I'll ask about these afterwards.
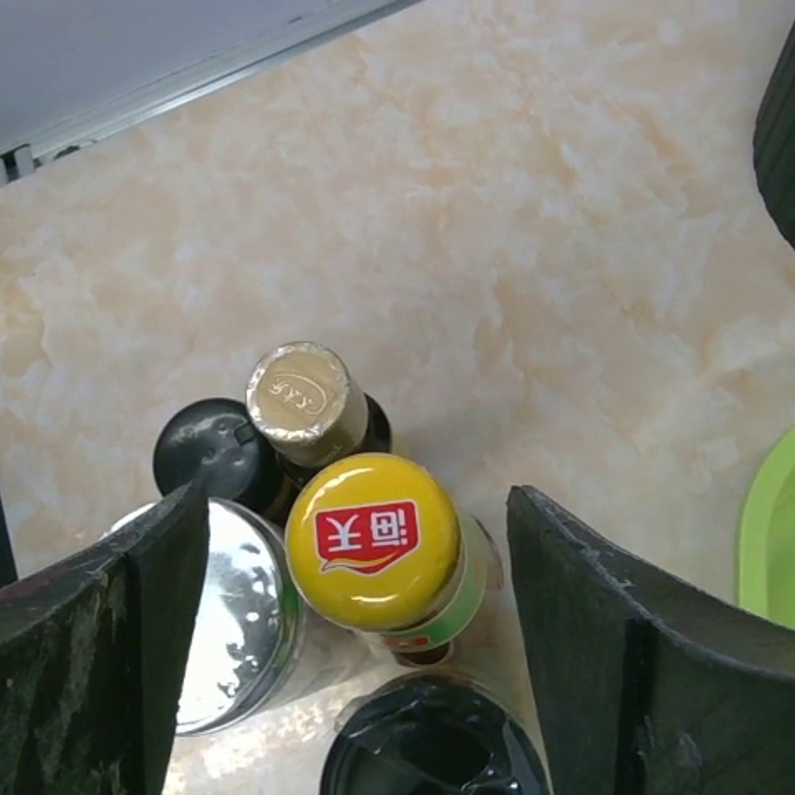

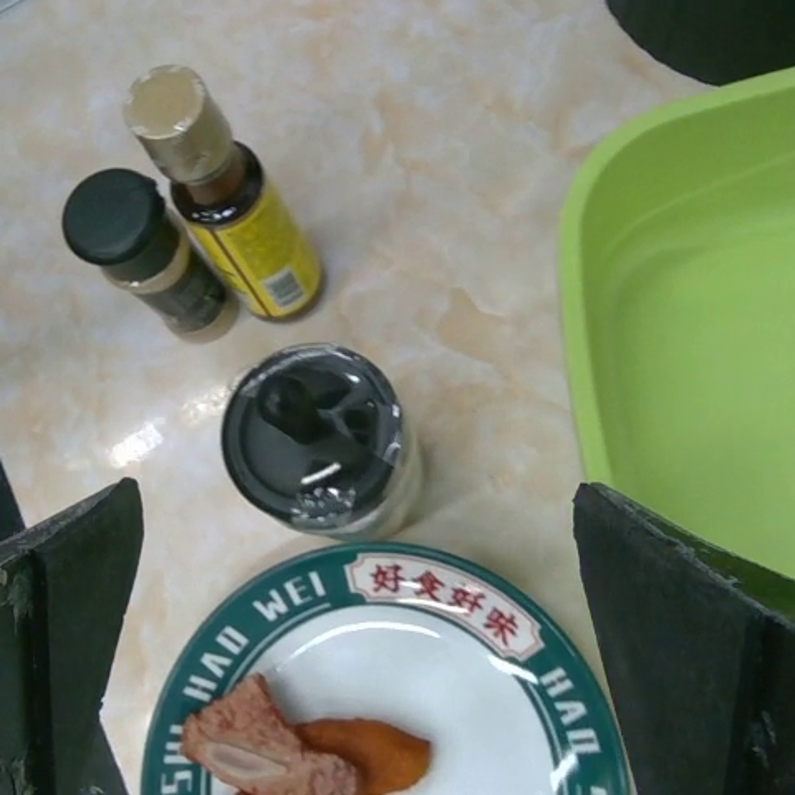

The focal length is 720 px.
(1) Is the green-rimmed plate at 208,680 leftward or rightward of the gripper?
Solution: With the gripper as reference, the green-rimmed plate at 208,680 sits to the left.
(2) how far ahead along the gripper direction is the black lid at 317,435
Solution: In the pointing direction, the distance still to close between the jaws and the black lid at 317,435 is 0.062 metres.
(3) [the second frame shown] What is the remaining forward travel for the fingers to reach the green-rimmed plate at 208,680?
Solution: Looking down the gripper's axis, the fingertips are behind the green-rimmed plate at 208,680 by 0.030 metres.
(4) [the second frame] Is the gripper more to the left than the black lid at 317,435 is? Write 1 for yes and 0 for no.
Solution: 0
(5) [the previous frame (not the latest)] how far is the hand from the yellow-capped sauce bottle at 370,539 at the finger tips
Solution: Measured at the fingertips, my distance to the yellow-capped sauce bottle at 370,539 is 0.019 metres.
